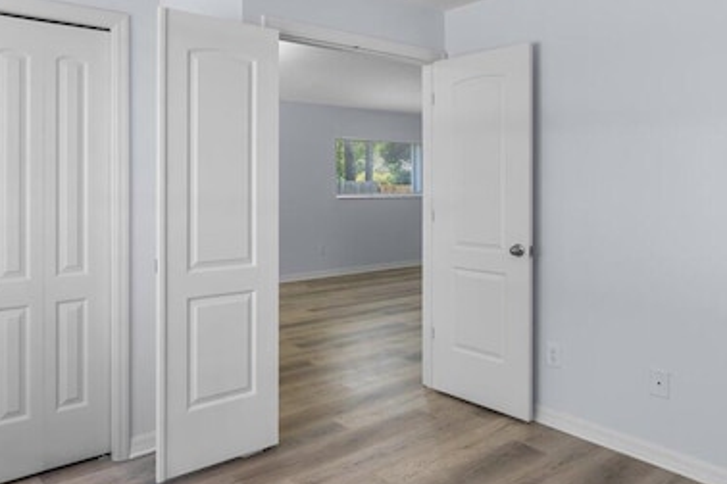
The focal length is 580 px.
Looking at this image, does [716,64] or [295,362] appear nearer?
[716,64]

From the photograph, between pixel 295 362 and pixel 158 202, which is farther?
pixel 295 362

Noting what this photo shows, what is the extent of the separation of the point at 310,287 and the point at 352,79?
8.91 ft

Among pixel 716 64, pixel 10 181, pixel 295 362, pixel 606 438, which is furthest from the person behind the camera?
pixel 295 362

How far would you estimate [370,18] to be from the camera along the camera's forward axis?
3.38 m

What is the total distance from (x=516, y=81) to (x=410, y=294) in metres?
4.09

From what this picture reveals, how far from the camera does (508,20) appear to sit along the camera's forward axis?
139 inches

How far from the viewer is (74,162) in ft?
8.42

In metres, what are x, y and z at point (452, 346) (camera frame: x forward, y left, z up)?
(3.85, -0.53, -0.64)

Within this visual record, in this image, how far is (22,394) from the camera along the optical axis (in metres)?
2.52

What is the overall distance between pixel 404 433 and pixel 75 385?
173 centimetres

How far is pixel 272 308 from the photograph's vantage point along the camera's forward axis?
2985 mm

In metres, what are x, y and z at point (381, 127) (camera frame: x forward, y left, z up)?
(9.04, -0.24, 1.81)

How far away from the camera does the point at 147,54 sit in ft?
8.96

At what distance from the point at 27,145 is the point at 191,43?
0.88 m

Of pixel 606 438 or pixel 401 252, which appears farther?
pixel 401 252

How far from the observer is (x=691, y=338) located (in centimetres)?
301

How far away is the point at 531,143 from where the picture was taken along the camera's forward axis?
3.40m

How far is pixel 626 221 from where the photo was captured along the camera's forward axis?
317 cm

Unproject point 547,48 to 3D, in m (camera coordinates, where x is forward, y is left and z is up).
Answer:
(3.38, -1.02, 1.11)

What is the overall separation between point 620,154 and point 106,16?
8.78 feet

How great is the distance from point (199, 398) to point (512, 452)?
5.24 ft

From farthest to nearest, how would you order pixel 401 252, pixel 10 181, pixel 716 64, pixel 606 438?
pixel 401 252
pixel 606 438
pixel 716 64
pixel 10 181
